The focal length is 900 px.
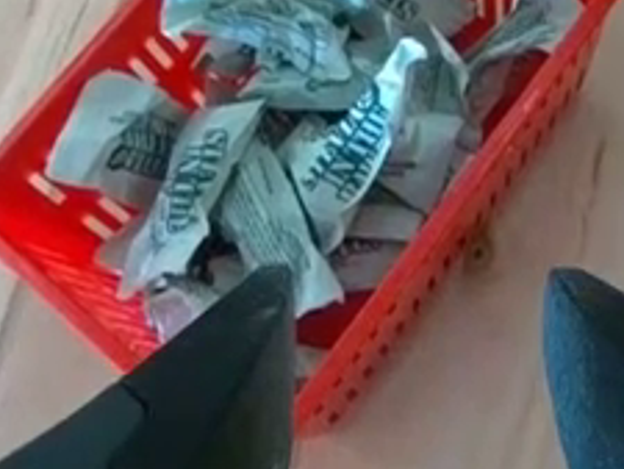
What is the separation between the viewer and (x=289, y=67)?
0.244 meters

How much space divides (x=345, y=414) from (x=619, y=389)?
0.534 ft

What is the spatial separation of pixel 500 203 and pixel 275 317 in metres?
0.168

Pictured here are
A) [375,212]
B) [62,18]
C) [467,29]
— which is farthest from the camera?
[62,18]

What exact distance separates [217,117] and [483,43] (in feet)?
0.246

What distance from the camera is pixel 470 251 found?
24.7cm

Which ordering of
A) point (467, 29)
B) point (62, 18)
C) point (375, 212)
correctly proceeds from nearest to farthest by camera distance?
point (375, 212), point (467, 29), point (62, 18)

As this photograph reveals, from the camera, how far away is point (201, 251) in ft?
0.768

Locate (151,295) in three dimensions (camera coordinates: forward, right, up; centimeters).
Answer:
(22.2, -3.9, -1.4)

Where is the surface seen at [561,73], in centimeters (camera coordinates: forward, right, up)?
(20.7, 5.9, 3.8)

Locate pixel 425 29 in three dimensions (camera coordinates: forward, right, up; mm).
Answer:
(233, 30, 54)

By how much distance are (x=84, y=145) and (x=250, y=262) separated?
5.4cm

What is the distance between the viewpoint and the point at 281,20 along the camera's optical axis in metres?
0.221

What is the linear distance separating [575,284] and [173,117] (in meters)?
0.167

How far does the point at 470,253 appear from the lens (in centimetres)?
24.7

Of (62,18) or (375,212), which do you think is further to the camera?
(62,18)

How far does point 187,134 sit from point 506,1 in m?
0.097

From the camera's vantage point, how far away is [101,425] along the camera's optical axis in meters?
0.069

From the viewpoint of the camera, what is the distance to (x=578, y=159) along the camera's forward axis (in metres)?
0.248

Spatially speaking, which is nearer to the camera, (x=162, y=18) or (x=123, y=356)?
(x=123, y=356)

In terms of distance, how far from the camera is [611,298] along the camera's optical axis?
0.095 meters

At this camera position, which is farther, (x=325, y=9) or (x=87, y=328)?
(x=325, y=9)

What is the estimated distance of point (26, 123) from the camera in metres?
0.235
